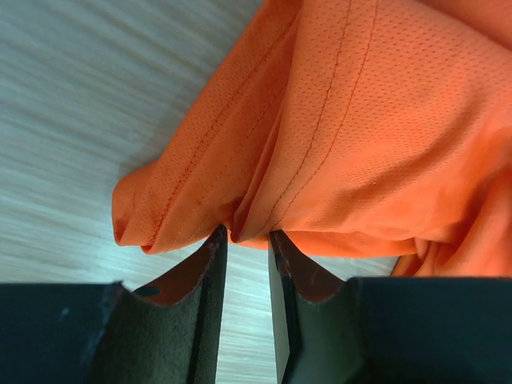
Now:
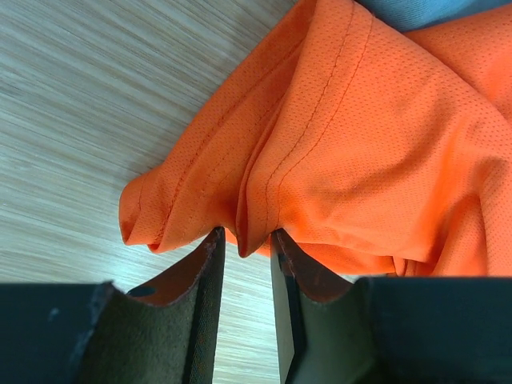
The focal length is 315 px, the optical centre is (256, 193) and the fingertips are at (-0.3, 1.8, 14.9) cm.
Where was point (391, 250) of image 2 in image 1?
[411, 233]
